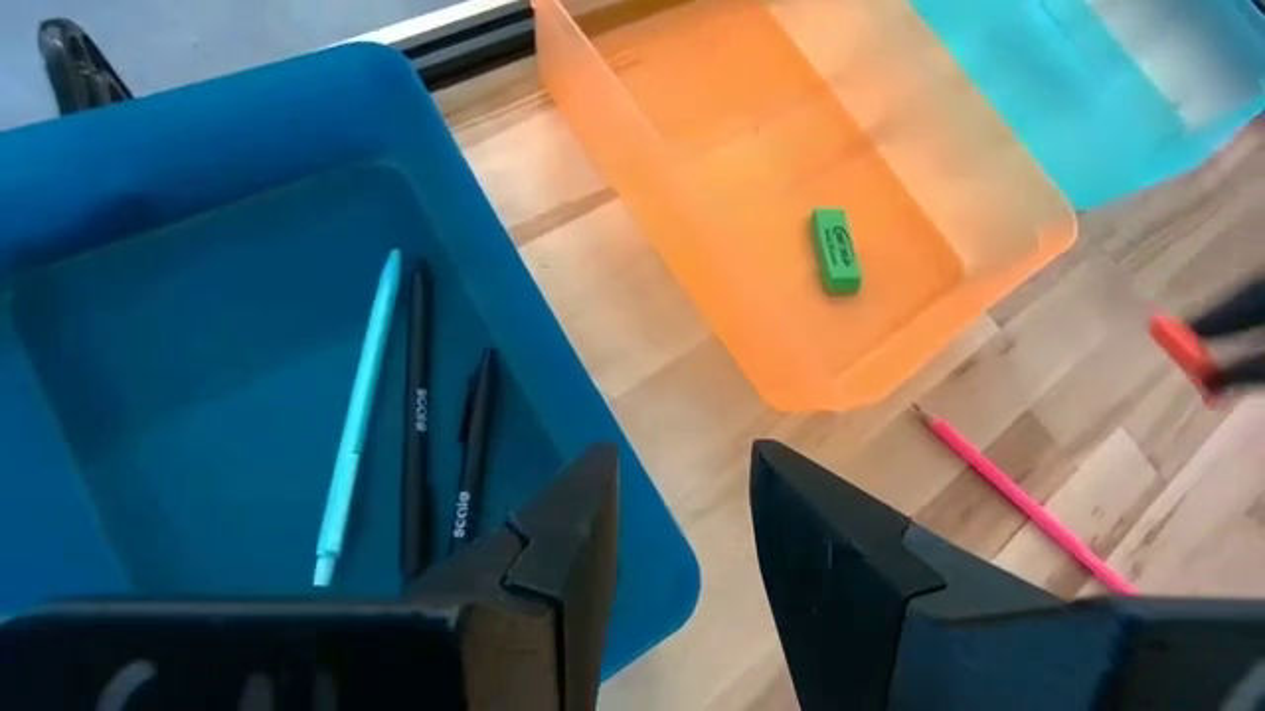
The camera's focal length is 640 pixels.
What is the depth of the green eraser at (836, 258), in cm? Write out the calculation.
True size ≈ 5.1 cm
Edge pixels: (827, 208), (844, 295)
Apparent size = √((844 − 827)² + (295 − 208)²) = 89 px
Depth = focal length × true size / apparent size = 640 × 5.1 / 89 = 36.7 cm
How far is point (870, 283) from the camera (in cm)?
36.6
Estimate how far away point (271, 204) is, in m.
0.291
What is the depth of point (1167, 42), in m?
0.509
